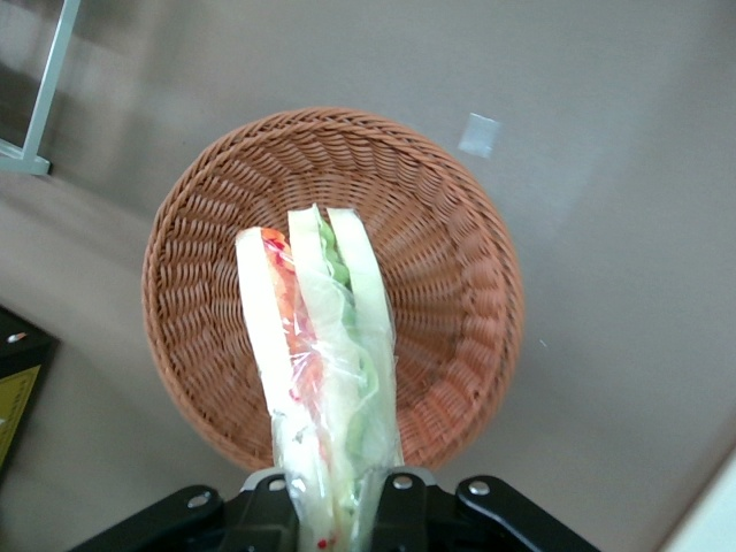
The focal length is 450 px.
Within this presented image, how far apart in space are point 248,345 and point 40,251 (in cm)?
23.0

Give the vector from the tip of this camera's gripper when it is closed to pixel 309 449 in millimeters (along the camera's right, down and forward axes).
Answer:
(-4, -8, -45)

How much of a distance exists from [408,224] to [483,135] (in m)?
0.093

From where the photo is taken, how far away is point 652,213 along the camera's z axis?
1.135 feet

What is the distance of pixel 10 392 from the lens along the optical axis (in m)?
0.406

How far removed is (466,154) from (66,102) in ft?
1.189

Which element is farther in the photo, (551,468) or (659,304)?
(551,468)

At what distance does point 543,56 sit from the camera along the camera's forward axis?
0.343m

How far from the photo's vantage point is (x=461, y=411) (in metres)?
0.337

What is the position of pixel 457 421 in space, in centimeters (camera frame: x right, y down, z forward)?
(6.5, 10.5, 33.6)

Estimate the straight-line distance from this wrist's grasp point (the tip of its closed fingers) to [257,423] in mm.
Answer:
244

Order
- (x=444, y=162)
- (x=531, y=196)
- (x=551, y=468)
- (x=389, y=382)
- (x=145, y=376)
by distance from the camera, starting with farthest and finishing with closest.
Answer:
(x=145, y=376) → (x=551, y=468) → (x=531, y=196) → (x=444, y=162) → (x=389, y=382)

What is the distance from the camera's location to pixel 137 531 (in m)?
0.094

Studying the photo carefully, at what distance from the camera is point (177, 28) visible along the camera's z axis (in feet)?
1.248

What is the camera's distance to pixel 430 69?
1.167 feet

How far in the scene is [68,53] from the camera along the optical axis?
398mm

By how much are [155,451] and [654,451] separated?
1.490ft

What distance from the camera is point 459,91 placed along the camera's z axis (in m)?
0.355

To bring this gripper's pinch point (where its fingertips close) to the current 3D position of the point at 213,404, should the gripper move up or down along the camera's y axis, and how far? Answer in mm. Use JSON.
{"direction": "down", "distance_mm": 50}

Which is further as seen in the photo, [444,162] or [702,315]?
[702,315]

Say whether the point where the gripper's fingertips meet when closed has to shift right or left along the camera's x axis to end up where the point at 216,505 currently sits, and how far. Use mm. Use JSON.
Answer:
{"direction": "left", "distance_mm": 25}

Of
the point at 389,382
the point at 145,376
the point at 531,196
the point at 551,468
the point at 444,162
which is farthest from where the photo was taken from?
the point at 145,376

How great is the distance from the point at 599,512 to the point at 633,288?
0.642 ft

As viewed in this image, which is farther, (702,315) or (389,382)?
(702,315)

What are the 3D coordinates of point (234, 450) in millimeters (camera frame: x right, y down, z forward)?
(-112, 136, 361)

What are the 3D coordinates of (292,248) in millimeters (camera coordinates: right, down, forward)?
(-28, -12, 161)

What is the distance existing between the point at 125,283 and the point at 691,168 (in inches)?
19.30
